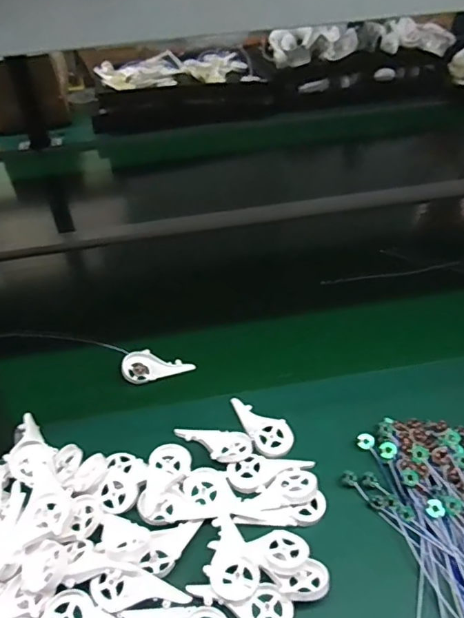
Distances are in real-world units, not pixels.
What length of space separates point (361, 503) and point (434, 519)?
0.070 meters

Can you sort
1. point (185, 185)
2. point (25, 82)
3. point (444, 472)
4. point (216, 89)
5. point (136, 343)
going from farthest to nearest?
point (185, 185) → point (216, 89) → point (25, 82) → point (136, 343) → point (444, 472)

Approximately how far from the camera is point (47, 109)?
1.243m

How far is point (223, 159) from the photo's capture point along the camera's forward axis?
1409mm

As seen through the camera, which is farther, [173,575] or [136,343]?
[136,343]

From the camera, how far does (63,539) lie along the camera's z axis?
1.484 ft

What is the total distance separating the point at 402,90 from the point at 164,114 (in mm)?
630

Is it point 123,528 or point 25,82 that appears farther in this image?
point 25,82

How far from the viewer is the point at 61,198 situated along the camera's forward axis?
1.368 m

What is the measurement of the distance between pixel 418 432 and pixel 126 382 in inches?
14.48

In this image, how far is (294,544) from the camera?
45.6 cm

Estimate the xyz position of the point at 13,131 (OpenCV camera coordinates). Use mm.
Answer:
(-534, -424, 1224)

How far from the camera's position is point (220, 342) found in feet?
2.320

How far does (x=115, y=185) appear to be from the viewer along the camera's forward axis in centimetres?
137.6

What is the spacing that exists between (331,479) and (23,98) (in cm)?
109.3

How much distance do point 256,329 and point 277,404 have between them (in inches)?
5.70

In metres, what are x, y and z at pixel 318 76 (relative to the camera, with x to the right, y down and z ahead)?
(0.215, -0.585, 1.344)

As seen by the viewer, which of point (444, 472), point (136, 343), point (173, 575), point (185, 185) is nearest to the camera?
point (173, 575)

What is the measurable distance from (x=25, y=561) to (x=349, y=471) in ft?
1.128

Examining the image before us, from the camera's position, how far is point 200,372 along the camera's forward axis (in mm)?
669

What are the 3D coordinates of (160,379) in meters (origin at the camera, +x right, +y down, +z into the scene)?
(-0.099, 0.099, 0.659)

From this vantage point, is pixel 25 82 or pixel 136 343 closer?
pixel 136 343

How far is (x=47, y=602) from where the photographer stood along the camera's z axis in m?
0.411
